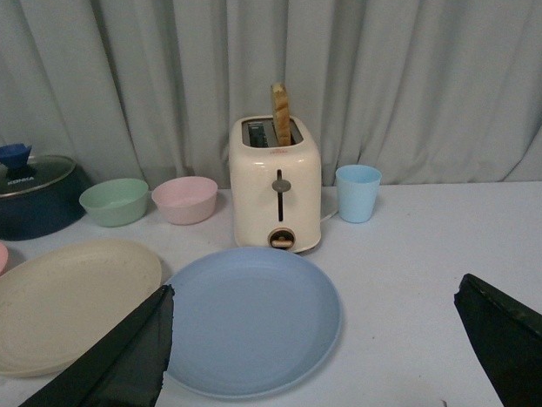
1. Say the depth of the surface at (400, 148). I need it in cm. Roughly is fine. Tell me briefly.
Measured from the camera, the surface at (400, 148) is 66 centimeters away.
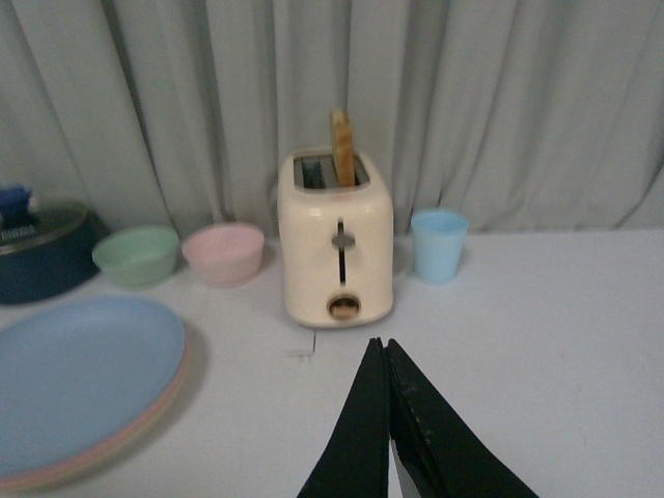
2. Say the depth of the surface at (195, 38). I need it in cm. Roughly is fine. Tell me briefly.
Measured from the camera, the surface at (195, 38) is 53 centimeters away.
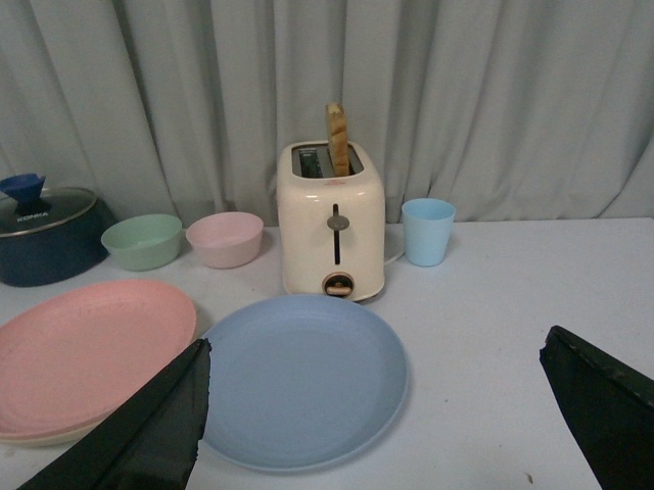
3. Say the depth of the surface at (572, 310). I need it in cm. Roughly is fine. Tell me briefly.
Measured from the camera, the surface at (572, 310) is 52 centimeters away.
